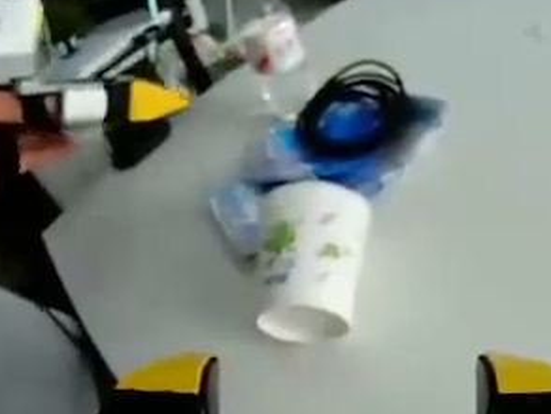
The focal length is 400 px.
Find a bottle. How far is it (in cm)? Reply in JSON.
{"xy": [263, 19], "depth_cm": 38.1}
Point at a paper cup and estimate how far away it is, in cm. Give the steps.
Location: (312, 220)
Opposite edges: (307, 340), (317, 182)
Apparent size = √((317 − 307)² + (340 − 182)²) = 158 px
True size ≈ 9.7 cm
Distance = focal length × true size ÷ apparent size = 400 × 9.7 ÷ 158 = 24.6 cm
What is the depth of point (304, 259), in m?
0.213
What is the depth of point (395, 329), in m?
0.221
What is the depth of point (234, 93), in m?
0.578
